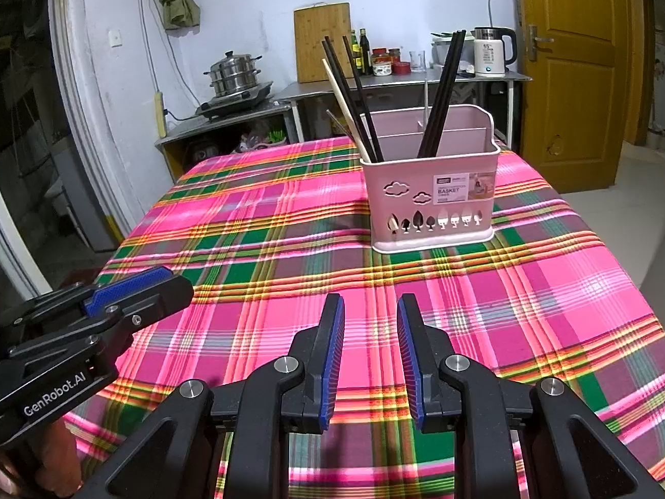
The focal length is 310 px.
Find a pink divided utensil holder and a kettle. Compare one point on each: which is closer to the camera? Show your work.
Pink divided utensil holder: pixel (430, 202), depth ~ 32.9 cm
Kettle: pixel (490, 41), depth ~ 112.9 cm
Comparison: 32.9 < 112.9
Closer: pink divided utensil holder
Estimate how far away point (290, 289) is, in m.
0.330
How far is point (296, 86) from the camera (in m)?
1.504
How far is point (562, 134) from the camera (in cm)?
145.7
